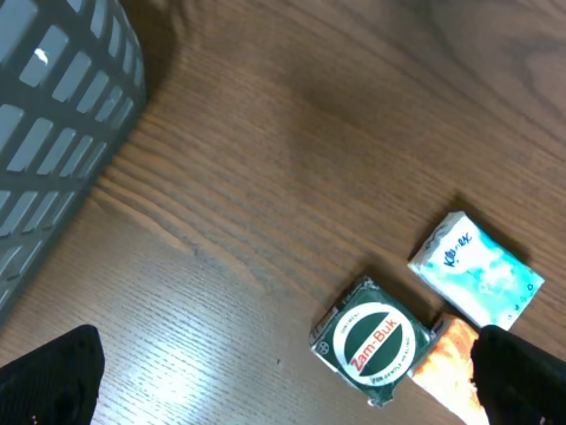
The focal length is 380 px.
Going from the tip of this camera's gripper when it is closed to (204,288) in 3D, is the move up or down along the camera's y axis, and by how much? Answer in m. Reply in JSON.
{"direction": "down", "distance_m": 0.022}

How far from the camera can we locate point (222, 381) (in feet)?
0.93

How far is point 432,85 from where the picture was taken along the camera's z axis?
0.29 meters

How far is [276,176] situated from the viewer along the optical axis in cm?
28.8

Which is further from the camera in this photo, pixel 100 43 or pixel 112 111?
pixel 112 111

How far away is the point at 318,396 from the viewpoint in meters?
0.28

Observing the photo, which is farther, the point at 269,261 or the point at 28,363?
the point at 269,261

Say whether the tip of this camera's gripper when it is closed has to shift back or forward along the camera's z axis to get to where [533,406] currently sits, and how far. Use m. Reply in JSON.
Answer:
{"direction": "back", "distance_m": 0.026}

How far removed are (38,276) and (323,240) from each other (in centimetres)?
21.4

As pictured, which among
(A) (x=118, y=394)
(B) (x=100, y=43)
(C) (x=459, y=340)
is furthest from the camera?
(A) (x=118, y=394)

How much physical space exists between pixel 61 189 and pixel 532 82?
34.5cm

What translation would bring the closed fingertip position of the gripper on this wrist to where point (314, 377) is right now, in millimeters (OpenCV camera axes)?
(24, 89, 189)

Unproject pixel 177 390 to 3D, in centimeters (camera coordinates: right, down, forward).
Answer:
(-7.8, 13.2, 28.2)

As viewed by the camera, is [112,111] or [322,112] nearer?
[112,111]

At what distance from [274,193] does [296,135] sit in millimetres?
47

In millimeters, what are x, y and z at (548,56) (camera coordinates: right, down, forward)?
(207, -121, 294)

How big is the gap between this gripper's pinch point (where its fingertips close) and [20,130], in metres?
0.14

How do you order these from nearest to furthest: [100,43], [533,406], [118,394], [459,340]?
[533,406]
[100,43]
[459,340]
[118,394]

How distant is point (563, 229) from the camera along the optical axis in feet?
0.95

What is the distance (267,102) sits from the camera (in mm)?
289

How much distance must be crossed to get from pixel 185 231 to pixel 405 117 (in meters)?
0.19

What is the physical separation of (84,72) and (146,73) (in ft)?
0.38

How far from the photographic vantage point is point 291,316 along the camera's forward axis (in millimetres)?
285

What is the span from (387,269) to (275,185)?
0.10 metres

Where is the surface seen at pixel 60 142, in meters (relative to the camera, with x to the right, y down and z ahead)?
(-0.115, -0.036, 0.197)

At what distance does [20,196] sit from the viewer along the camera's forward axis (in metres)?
0.19

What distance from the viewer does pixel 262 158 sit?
0.945ft
